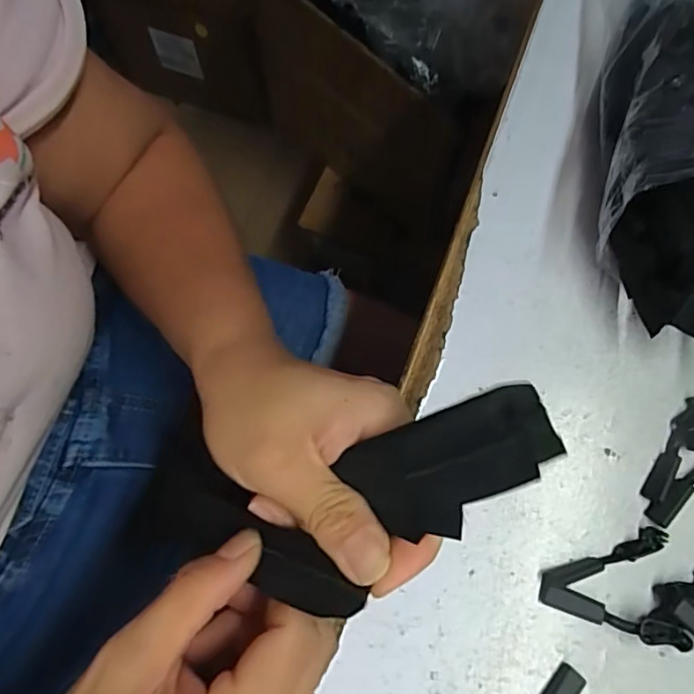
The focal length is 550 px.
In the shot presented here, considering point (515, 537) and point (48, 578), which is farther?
point (48, 578)

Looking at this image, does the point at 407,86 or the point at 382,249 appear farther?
the point at 382,249

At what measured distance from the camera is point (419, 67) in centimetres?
55.2

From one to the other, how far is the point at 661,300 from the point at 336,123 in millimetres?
624

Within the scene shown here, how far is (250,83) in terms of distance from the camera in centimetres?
110.2

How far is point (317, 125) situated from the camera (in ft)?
2.663

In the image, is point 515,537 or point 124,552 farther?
point 124,552

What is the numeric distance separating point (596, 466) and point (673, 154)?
0.459ft

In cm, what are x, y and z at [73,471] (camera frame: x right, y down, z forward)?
(-13.9, 6.3, 29.8)

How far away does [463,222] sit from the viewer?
0.946 ft

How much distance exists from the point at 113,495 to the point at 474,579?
0.202 m

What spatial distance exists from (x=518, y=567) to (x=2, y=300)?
231mm

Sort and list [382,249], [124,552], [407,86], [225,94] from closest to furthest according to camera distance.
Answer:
[124,552] < [407,86] < [382,249] < [225,94]

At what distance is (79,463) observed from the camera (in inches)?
11.76

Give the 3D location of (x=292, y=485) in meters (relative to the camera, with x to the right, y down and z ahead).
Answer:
(-0.017, 0.045, 0.187)

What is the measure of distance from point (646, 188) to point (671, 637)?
0.180 meters

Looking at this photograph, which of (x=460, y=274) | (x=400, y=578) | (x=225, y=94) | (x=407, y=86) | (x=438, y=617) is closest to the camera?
(x=400, y=578)

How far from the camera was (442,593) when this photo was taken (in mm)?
232

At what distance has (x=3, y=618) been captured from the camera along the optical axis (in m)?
0.294

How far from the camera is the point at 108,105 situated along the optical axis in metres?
0.265

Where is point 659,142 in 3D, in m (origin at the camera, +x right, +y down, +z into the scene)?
(0.135, -0.088, 0.220)

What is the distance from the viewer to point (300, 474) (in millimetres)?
187

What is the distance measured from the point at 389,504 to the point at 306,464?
0.030 meters
